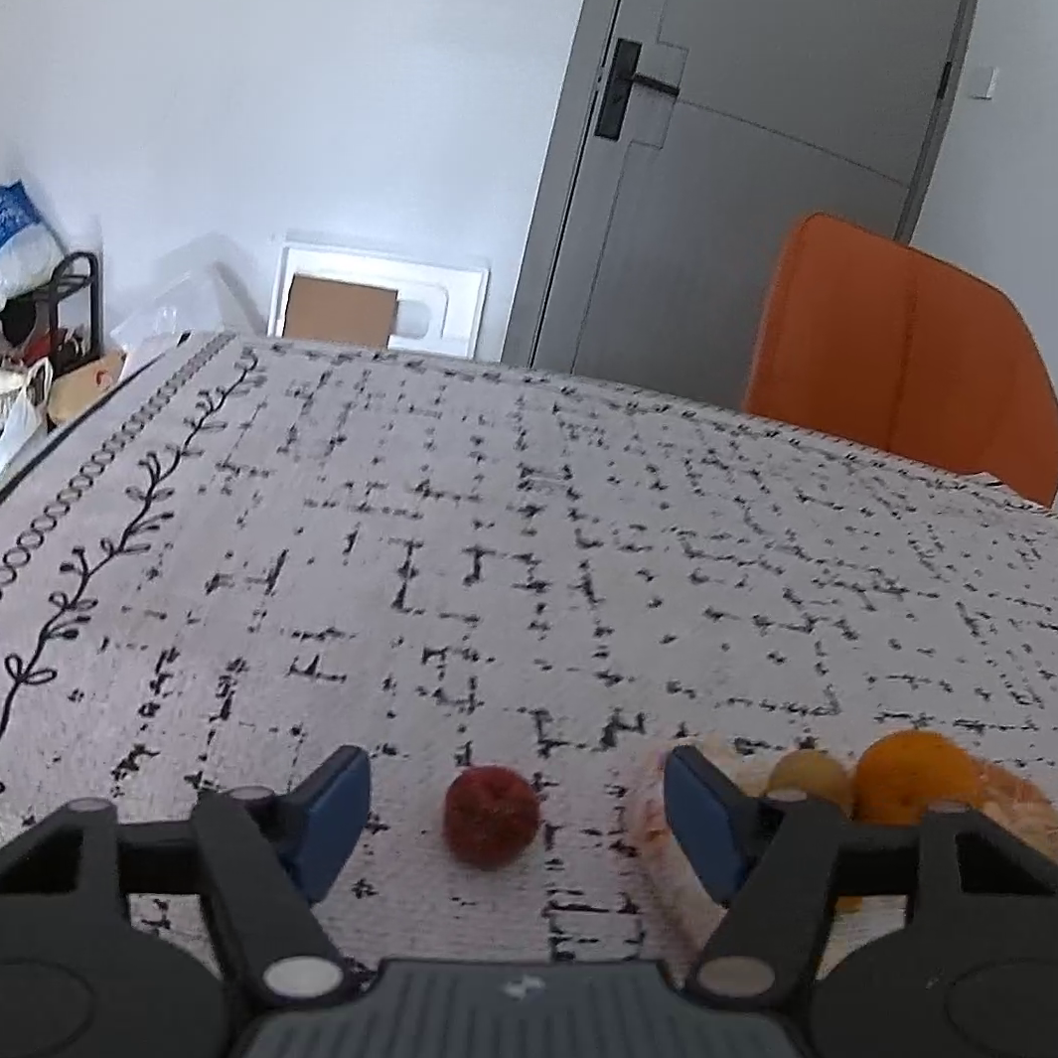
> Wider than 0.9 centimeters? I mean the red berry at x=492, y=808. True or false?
True
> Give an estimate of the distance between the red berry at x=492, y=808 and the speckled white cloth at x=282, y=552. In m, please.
0.131 meters
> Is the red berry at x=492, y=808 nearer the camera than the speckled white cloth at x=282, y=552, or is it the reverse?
The red berry
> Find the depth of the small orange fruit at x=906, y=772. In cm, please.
18.4 centimeters
